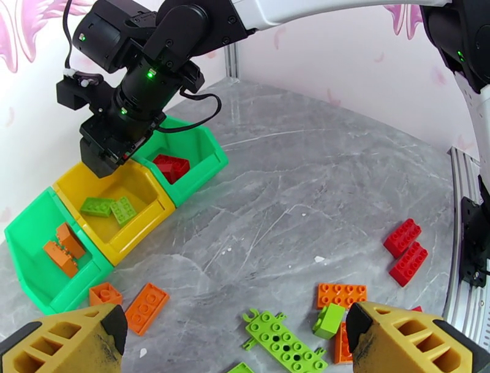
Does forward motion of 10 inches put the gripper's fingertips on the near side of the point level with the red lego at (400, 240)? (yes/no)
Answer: No
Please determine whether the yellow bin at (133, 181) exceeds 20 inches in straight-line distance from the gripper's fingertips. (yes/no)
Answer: No
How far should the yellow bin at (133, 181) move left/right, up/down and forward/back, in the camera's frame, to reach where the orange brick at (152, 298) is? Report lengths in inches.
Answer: Right by 2.2 inches / down by 5.7 inches / back by 3.5 inches
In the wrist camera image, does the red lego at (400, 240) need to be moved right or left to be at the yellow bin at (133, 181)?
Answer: Left
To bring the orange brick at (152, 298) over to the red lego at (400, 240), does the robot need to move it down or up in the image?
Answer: Up
